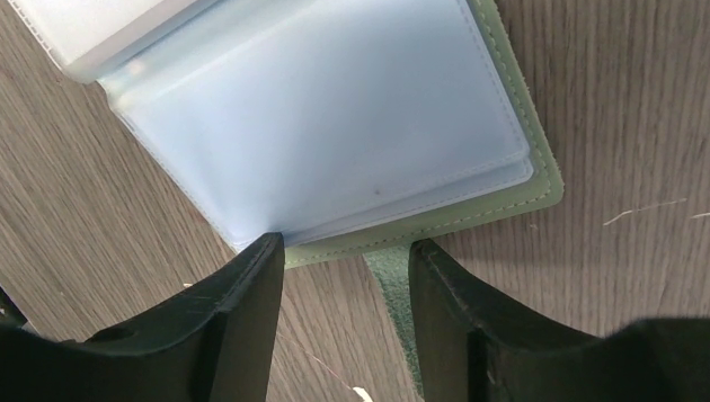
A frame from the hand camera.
Seen from the camera, pixel (424, 199) lies at a depth of 12.7cm.
Between pixel (366, 100) and pixel (298, 330), the one that lies farther from the camera is pixel (298, 330).
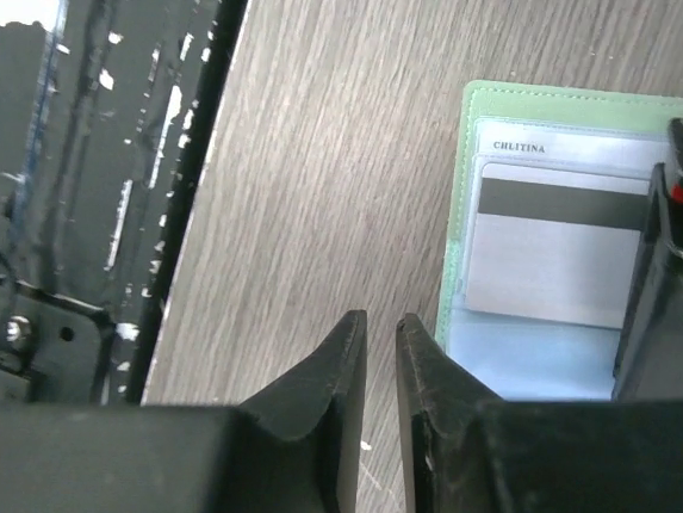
Seen from the camera, pixel (135, 55) lies at a depth of 20.7cm.
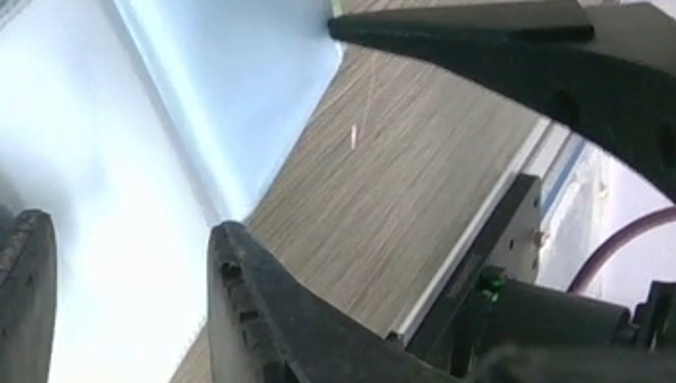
Seen from the camera, pixel (105, 319) lies at a depth of 17.2cm.
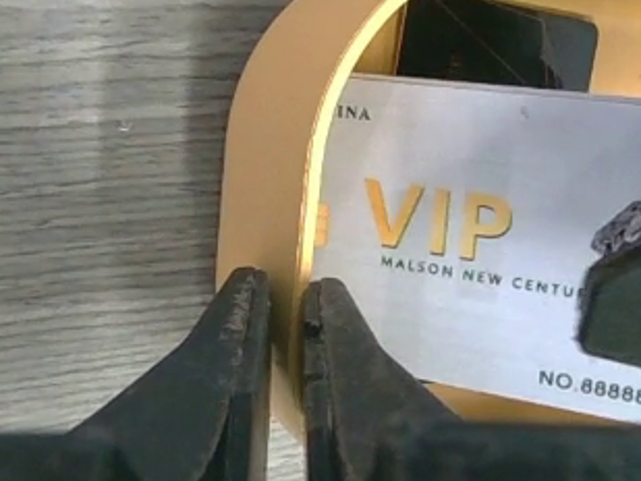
Seen from the camera, pixel (202, 341) lies at a depth of 11.0cm.
